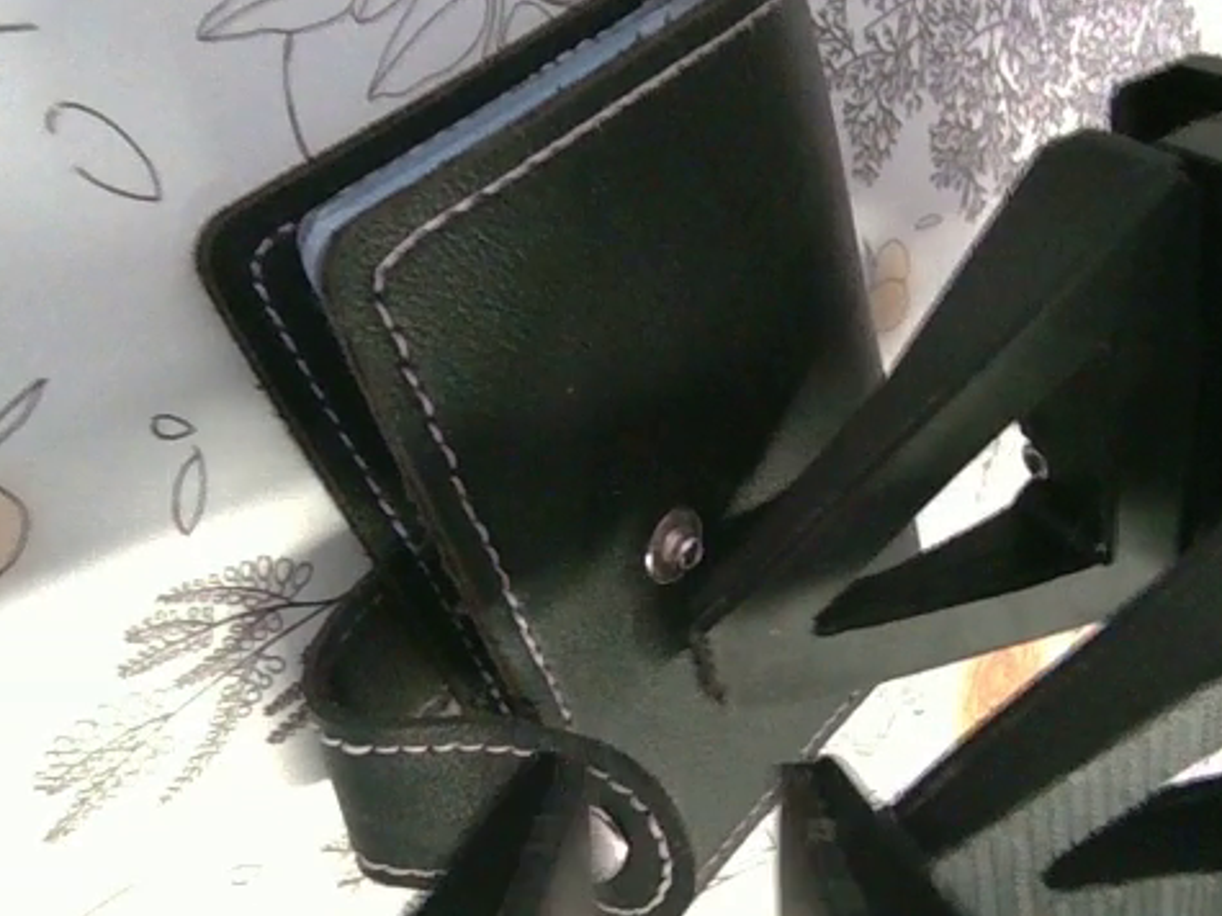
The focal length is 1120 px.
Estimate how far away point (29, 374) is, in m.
0.094
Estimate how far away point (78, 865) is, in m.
0.106
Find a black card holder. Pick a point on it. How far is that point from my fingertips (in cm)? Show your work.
Where the fingertips would meet: pixel (690, 814), depth ≈ 9.5 cm
Black card holder: pixel (562, 351), depth ≈ 10.3 cm
Forward = object depth - fingertip depth = 10.3 - 9.5 = 0.8 cm
Right of the fingertips ≈ -1.2 cm
Down from the fingertips ≈ -4.0 cm
Straight-line distance = √(forward² + right² + down²) = √(0.8² + (-1.2)² + (-4.0)²) = 4.3 cm
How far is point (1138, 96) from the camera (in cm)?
15.0
